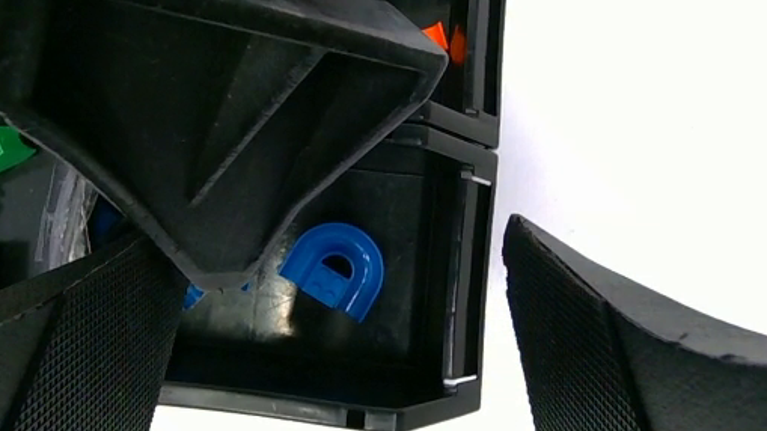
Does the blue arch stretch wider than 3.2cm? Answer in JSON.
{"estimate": true}
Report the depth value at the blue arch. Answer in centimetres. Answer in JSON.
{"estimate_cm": 29}
